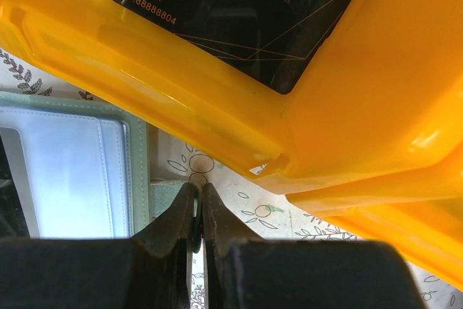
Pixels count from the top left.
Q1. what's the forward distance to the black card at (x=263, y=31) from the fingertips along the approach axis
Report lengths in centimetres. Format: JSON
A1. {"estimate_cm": 3.1}

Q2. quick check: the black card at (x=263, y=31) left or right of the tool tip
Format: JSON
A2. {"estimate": "right"}

